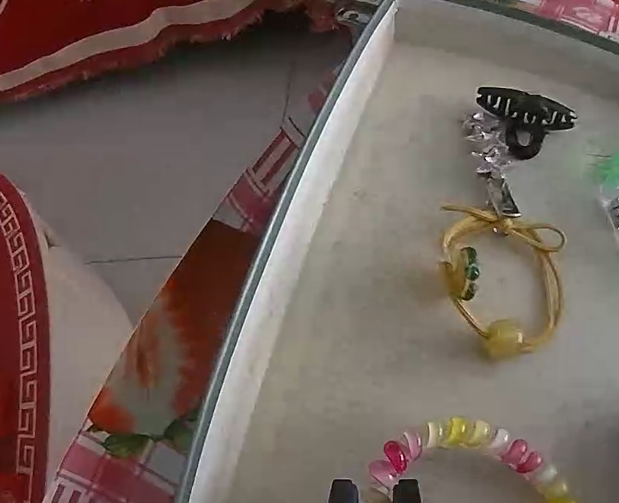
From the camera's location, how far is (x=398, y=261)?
164 millimetres

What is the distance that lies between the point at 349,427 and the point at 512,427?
5.2 centimetres

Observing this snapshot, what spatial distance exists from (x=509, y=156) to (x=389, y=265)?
0.236ft

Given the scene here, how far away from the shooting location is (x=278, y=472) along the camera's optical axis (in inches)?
5.29

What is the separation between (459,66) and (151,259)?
72.1cm

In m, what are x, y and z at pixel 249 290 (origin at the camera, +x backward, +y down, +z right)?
(-0.131, 0.010, -0.017)

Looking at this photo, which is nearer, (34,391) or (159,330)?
(159,330)

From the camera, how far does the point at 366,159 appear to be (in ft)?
0.620

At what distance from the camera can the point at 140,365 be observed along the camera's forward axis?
13.8cm

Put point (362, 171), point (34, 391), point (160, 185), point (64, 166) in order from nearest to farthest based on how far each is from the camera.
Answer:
point (362, 171), point (34, 391), point (160, 185), point (64, 166)

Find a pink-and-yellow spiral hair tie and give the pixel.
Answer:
(533, 466)

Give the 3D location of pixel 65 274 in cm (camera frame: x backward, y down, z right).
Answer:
(-48.8, 1.0, -27.8)

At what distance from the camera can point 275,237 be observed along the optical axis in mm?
140

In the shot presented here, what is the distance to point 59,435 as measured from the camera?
370 mm

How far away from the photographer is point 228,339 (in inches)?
4.84

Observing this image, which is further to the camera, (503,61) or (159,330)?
(503,61)

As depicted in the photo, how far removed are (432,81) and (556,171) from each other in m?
0.072

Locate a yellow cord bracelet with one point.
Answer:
(548, 302)

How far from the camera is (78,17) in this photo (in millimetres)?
894

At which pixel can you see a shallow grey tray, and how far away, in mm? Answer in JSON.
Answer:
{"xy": [288, 325], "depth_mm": 158}
